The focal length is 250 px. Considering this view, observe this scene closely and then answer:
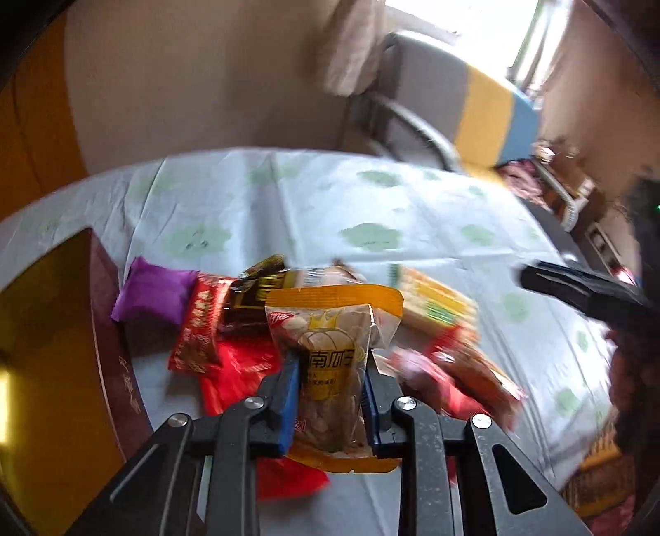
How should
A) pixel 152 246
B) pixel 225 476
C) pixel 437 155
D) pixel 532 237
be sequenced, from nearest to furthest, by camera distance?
pixel 225 476 < pixel 152 246 < pixel 532 237 < pixel 437 155

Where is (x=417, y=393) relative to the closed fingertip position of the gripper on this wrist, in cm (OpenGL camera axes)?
(5.8, -3.5, -1.8)

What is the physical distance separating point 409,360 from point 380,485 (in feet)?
0.29

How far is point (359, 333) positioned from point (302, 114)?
1.23 meters

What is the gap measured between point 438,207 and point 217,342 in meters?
0.33

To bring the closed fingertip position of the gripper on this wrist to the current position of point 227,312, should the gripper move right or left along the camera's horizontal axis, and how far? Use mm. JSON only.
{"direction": "left", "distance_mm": 69}

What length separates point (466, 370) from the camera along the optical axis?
0.527ft

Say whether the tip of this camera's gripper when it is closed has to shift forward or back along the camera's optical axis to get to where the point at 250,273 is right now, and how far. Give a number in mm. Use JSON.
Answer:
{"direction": "forward", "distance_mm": 55}

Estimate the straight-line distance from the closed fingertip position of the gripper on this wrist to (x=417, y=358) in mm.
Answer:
64

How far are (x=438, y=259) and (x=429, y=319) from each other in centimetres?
10.1

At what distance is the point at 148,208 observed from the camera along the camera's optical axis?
22.3 centimetres

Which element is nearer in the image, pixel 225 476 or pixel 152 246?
pixel 225 476

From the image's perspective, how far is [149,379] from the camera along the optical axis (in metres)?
0.14

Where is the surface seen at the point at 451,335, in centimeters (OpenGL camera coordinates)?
(9.4, -3.7, -17.6)

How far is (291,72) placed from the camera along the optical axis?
2.617ft

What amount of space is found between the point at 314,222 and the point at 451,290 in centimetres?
15.0

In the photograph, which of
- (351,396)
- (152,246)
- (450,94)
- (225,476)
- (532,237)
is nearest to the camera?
(225,476)

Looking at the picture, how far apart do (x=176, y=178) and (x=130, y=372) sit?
0.24 m

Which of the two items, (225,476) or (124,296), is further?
(124,296)

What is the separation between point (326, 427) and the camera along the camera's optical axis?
97 millimetres

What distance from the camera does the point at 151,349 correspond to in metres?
0.15

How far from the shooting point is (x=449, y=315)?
19.6 centimetres

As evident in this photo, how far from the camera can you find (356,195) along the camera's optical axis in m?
0.29

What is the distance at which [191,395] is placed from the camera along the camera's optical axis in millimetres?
139

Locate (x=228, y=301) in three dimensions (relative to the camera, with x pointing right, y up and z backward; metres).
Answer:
(-0.069, -0.010, -0.164)

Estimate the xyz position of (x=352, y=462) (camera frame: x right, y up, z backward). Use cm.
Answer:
(1.1, -8.1, -9.7)

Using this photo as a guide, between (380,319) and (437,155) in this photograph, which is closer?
(380,319)
